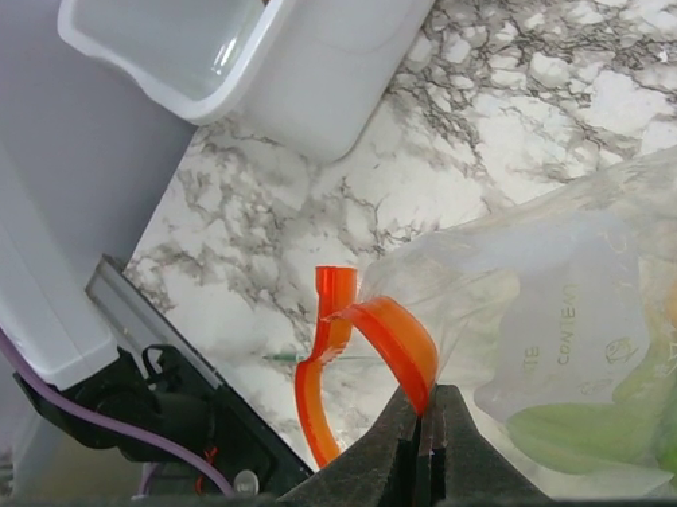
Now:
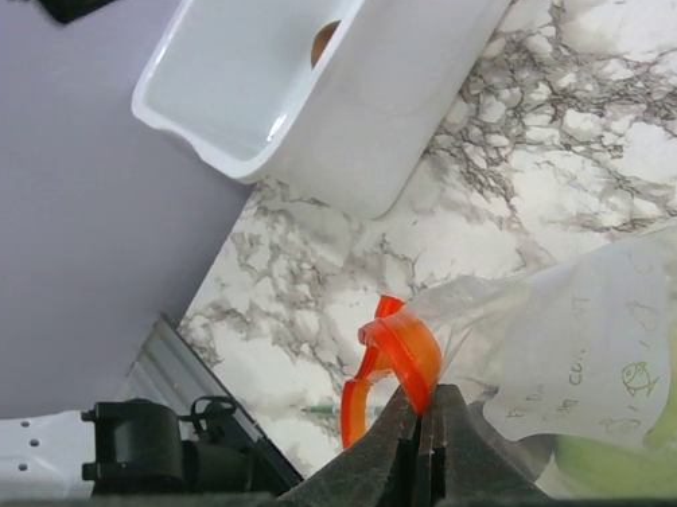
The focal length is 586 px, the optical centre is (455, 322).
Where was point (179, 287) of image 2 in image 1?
[123, 227]
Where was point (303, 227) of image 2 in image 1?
[257, 167]
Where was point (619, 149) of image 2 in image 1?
[587, 98]
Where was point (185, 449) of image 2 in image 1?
[145, 401]
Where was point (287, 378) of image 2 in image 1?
[246, 325]
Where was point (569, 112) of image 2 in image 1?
[537, 55]
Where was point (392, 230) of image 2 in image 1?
[352, 174]
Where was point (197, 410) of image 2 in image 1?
[150, 358]
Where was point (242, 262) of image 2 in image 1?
[192, 203]
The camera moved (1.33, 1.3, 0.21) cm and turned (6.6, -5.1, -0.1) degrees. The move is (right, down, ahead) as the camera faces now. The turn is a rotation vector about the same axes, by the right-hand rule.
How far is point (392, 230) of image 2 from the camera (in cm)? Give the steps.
In image 1: (352, 174)
Lens distortion: small
Without the rotation = (352, 174) rotated by (-6.6, 5.1, 0.1) degrees = (407, 245)
Shift in x = 407 - 392 = 15 px
Pixels from centre = 407 - 455 = -48 px
Depth = (focal length * move right - pixels from centre * move ahead) / shift = (586 * 1.33 - (-48) * 0.21) / 15 = (779.38 - (-10.08)) / 15 = 789.46 / 15 = 52.6 cm
